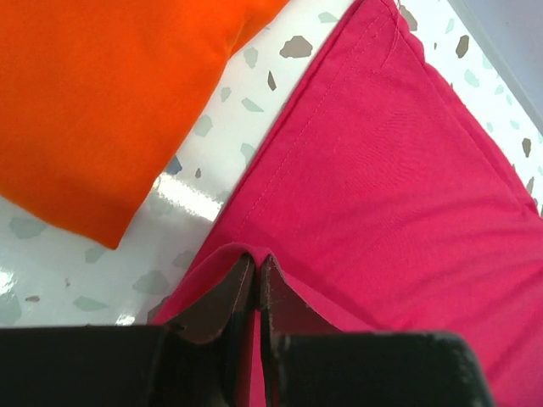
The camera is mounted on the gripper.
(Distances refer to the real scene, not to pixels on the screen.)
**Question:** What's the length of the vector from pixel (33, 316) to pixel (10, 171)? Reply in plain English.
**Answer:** About 71 mm.

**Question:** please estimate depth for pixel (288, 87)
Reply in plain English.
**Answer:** Roughly 195 mm.

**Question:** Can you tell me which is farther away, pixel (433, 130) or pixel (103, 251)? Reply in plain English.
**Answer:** That would be pixel (433, 130).

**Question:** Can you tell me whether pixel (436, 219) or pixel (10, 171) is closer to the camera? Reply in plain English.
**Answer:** Pixel (10, 171) is closest.

